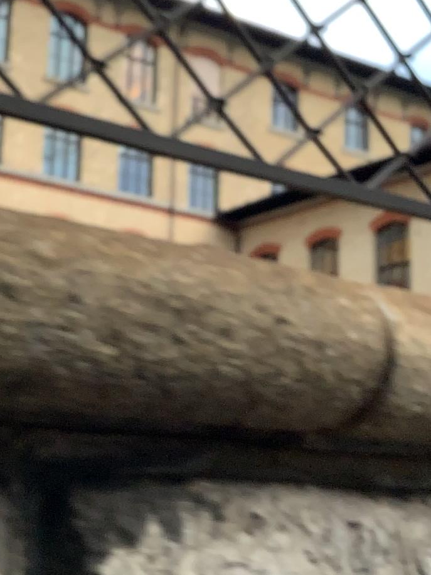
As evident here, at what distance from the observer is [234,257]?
44.2 inches

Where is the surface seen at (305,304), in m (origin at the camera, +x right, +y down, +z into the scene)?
(0.10, 0.02, 1.14)

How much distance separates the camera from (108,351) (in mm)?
978

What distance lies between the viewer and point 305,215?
1459 mm

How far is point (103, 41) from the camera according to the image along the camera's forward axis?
1.26 metres

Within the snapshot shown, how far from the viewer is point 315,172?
57.3 inches

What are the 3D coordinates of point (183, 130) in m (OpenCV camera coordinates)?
(-0.04, -0.20, 1.32)

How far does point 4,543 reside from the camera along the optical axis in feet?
3.45

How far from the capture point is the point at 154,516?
3.63ft

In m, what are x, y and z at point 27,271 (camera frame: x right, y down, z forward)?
(-0.17, -0.01, 0.93)

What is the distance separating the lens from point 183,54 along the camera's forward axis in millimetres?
1330

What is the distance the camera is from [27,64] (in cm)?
119
